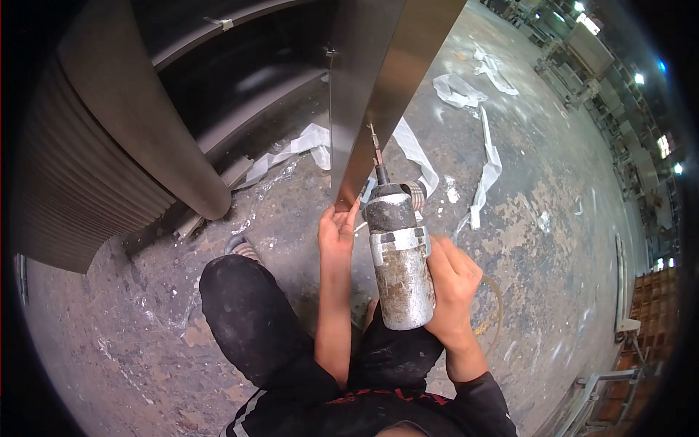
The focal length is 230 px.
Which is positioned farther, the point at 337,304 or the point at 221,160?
the point at 221,160

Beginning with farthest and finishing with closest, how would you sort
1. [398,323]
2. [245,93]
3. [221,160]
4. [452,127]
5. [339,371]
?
[452,127] > [221,160] > [245,93] > [339,371] > [398,323]

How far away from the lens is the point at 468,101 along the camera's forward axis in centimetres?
105.0

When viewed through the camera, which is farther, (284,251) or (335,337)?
(284,251)

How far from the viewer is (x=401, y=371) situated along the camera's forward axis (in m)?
0.334

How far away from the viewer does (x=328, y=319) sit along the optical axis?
1.200 feet

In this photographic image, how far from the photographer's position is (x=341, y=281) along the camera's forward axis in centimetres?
38.1

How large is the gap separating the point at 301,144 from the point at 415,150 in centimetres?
46.7

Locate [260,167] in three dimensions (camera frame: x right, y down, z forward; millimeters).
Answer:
(-314, -177, 688)

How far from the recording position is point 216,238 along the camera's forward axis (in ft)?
2.094

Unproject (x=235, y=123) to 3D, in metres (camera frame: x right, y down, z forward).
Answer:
(-0.316, -0.256, 0.489)

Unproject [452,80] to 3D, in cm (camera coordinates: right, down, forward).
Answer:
(55.2, -79.4, 100.8)

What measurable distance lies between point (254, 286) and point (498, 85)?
206.9 centimetres

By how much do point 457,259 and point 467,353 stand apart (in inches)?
6.55

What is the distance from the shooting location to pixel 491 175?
95.3 cm

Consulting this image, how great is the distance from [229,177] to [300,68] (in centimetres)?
42.4

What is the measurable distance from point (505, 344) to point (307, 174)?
111.6 cm

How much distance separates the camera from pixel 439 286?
0.194m

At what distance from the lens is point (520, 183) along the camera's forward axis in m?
1.022

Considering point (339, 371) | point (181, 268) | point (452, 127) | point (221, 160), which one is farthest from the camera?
point (452, 127)

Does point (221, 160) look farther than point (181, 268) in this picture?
Yes

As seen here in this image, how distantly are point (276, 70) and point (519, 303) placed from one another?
1.391 metres

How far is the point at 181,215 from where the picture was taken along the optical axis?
0.613m
